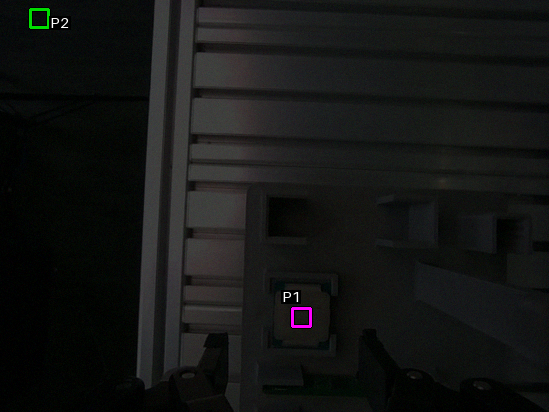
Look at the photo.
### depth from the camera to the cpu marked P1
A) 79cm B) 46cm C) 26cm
C) 26cm

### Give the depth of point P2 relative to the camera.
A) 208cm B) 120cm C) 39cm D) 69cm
B) 120cm

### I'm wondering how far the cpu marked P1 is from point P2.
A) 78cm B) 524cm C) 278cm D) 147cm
D) 147cm

